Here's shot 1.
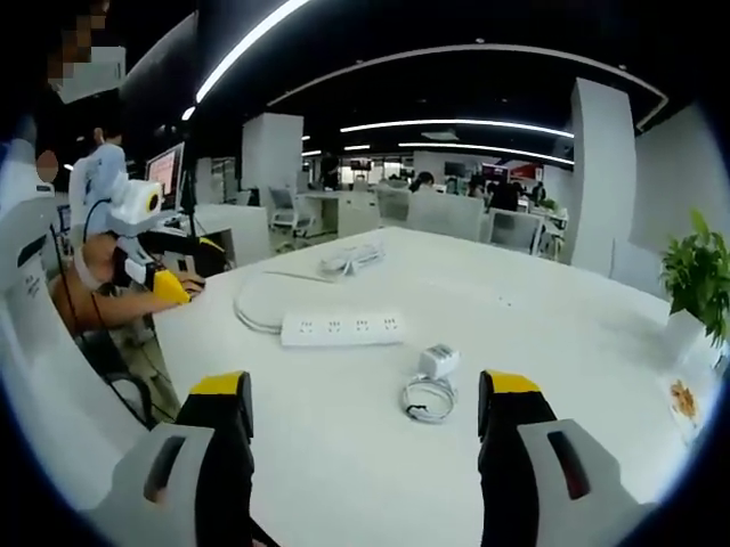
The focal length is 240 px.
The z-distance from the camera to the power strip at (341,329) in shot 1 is 36.9 centimeters.
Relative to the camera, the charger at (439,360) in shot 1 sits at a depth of 28.2 centimeters.
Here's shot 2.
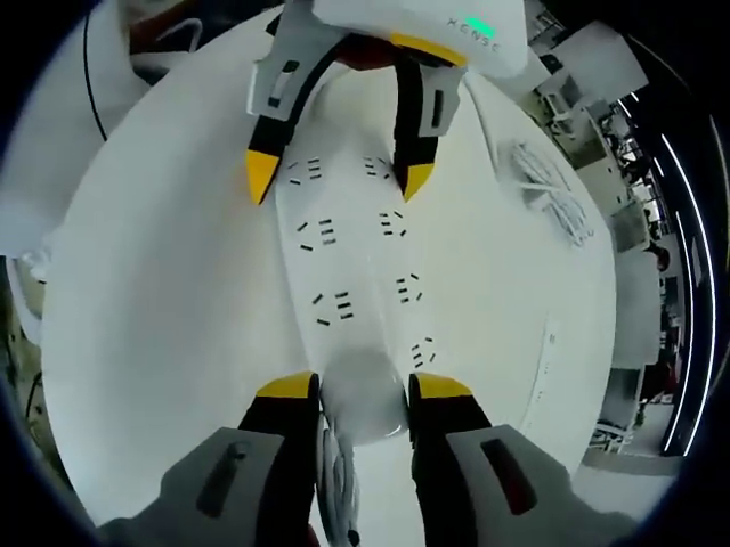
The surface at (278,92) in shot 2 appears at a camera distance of 8.9 centimeters.
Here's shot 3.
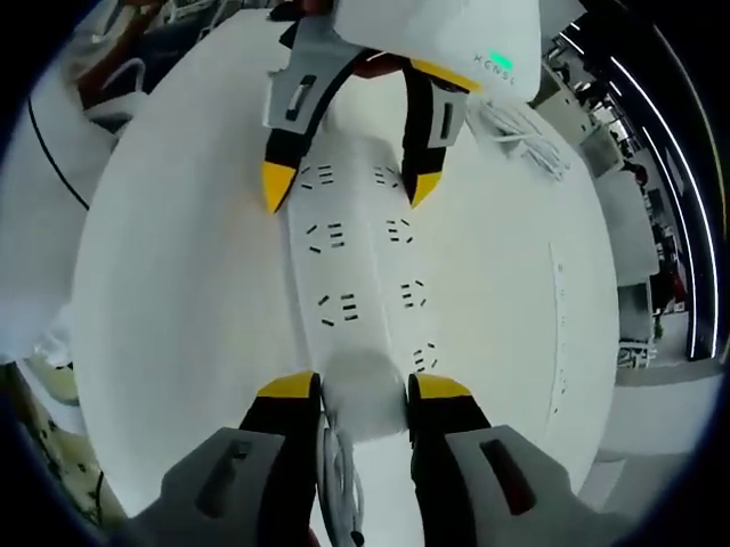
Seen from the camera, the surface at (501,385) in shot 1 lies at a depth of 8.3 centimeters.
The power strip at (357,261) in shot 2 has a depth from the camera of 14.4 centimeters.
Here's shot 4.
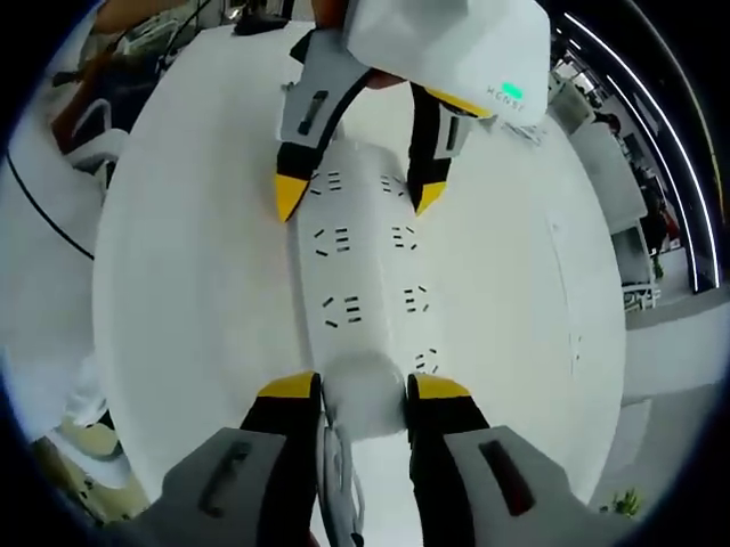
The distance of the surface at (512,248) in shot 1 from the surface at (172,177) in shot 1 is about 198.7 centimeters.
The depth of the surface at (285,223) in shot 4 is 17.1 centimeters.
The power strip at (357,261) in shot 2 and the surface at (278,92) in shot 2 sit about 10.6 centimeters from each other.
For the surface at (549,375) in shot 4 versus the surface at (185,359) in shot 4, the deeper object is the surface at (549,375) in shot 4.
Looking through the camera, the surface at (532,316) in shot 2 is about 23.8 centimeters away.
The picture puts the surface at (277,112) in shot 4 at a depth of 19.2 centimeters.
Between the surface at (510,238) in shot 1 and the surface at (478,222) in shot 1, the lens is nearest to the surface at (478,222) in shot 1.
